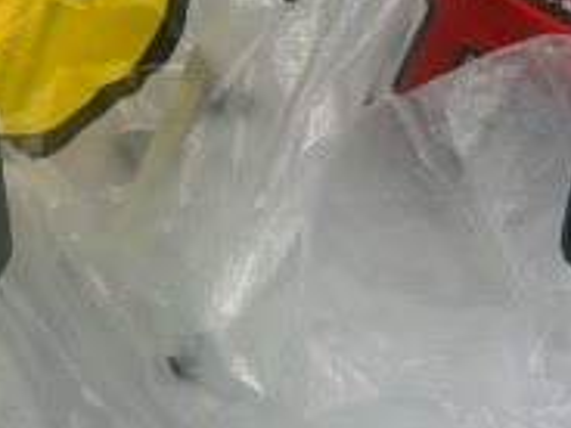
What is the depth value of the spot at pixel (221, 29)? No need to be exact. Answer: 130 mm
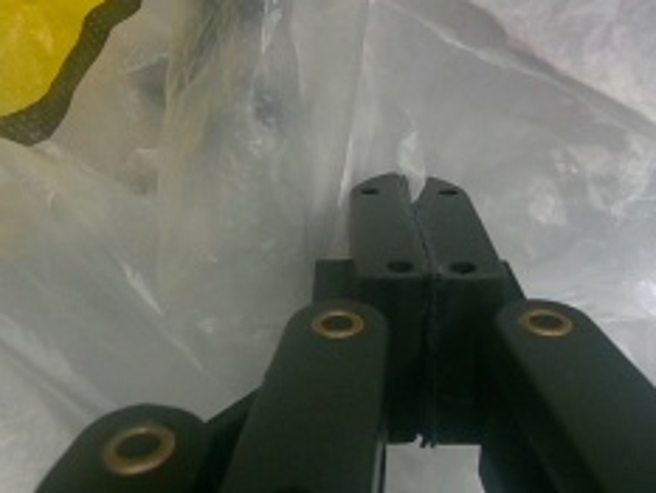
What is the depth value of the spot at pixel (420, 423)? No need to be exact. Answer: 84 mm
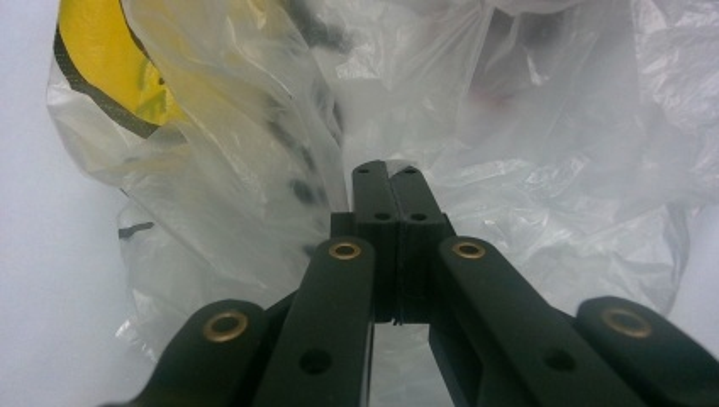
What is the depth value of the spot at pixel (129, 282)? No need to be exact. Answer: 119 mm
